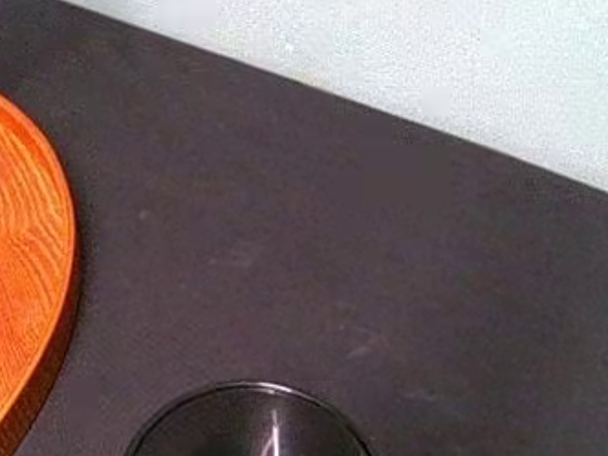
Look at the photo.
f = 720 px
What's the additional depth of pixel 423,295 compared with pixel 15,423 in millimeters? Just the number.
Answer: 72
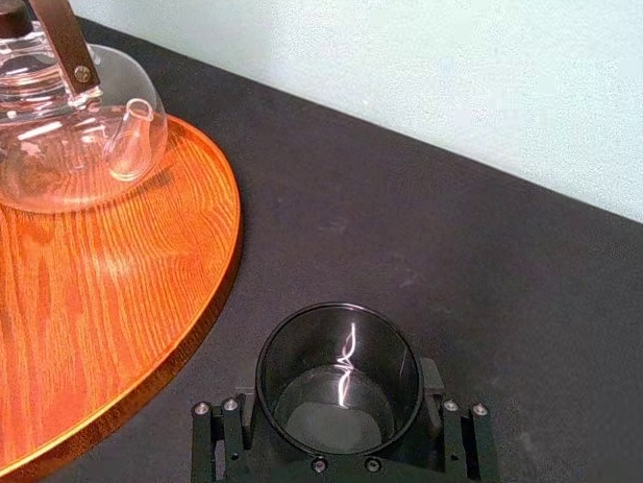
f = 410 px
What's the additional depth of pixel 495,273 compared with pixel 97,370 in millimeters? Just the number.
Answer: 49
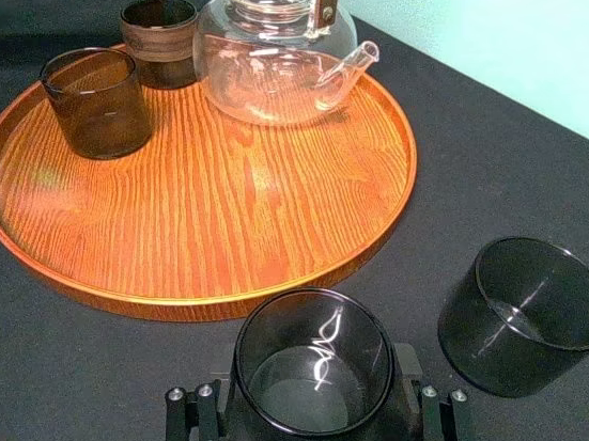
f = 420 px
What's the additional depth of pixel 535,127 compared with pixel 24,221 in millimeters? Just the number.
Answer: 106
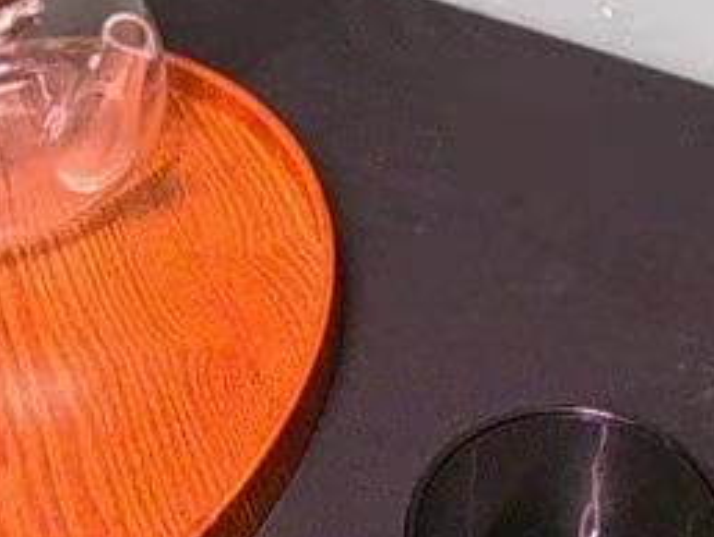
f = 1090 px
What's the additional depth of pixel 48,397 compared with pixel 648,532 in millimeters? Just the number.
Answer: 88
